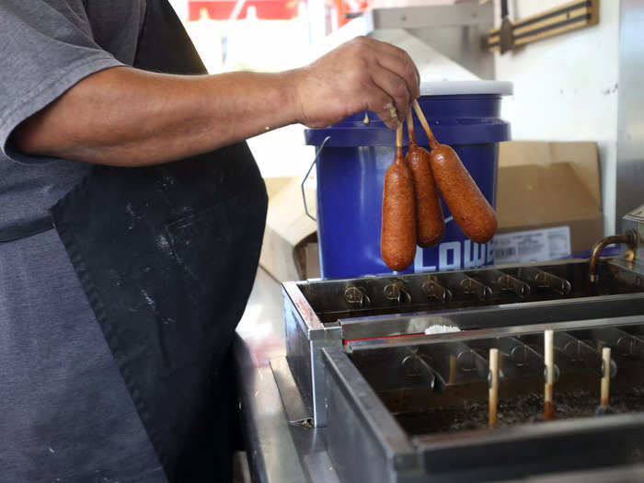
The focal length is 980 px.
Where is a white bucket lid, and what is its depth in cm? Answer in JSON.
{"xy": [465, 87], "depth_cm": 142.1}
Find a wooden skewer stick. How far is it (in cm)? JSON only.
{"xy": [548, 374], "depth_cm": 101.5}
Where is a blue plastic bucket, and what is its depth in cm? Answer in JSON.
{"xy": [371, 162], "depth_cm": 141.4}
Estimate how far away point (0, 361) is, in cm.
121.6
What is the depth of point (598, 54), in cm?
186.9
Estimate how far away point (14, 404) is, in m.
1.22
